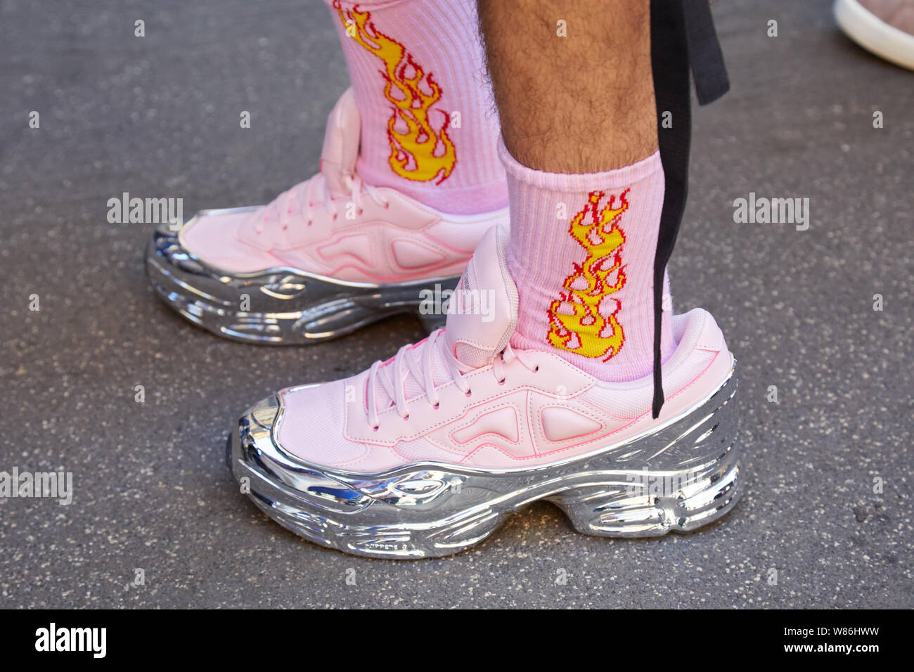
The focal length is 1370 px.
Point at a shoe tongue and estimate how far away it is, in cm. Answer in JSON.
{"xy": [467, 319], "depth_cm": 81.0}
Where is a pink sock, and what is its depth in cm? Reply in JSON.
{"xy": [588, 264], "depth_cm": 78.4}
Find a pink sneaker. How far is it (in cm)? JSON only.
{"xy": [492, 436], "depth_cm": 84.2}
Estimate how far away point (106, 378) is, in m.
1.026
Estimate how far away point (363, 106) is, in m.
0.982
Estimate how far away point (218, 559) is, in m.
0.867
